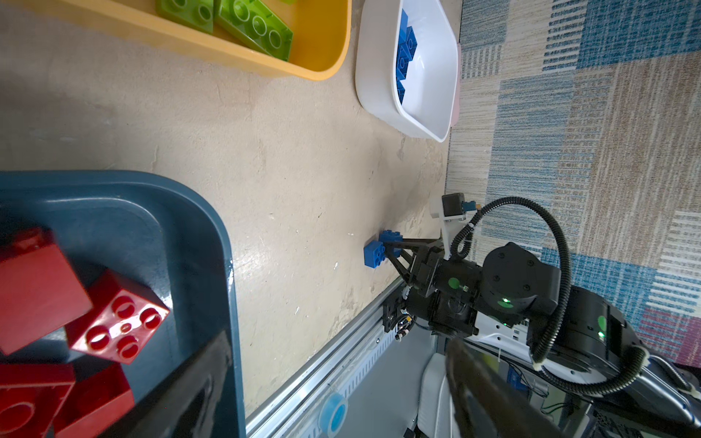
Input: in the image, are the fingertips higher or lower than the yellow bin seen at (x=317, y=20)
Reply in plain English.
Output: The fingertips are lower in the image.
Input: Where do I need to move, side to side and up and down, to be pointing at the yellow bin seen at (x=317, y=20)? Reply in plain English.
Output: To center the yellow bin seen at (x=317, y=20) on the tool axis, the gripper moves 0.8 inches to the left and 5.2 inches up.
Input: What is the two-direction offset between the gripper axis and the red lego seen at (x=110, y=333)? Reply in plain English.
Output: To line the gripper up with the red lego seen at (x=110, y=333) in its own frame, it should move 4.9 inches to the left and 1.0 inches down.
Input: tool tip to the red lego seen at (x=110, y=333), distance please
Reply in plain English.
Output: From the end effector fingertips to the red lego seen at (x=110, y=333) it is 5.1 inches.
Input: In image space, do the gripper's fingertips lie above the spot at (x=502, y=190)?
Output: No.
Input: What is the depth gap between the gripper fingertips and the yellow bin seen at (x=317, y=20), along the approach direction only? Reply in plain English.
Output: The approach-axis offset between the TCP and the yellow bin seen at (x=317, y=20) is 7.9 inches.
